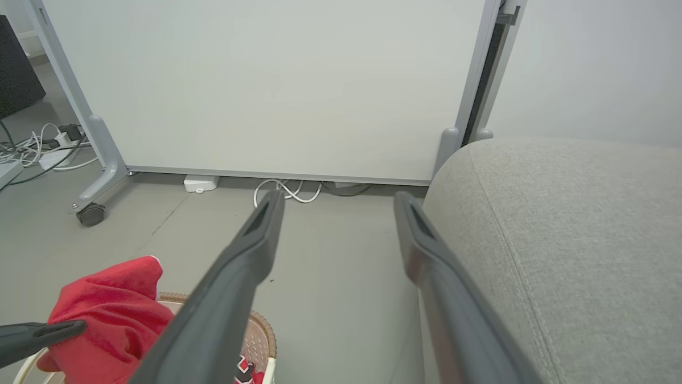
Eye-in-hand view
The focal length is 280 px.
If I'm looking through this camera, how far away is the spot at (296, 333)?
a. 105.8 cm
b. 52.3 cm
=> b
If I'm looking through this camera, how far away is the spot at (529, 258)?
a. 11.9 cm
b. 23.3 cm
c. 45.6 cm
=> b
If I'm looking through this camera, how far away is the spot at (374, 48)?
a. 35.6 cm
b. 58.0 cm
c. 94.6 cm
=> b
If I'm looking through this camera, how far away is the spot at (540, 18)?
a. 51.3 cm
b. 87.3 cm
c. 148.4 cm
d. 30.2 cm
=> a
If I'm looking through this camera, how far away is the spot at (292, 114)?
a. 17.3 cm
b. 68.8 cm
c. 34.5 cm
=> b
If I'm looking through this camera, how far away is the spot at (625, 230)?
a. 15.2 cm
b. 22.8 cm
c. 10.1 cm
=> b
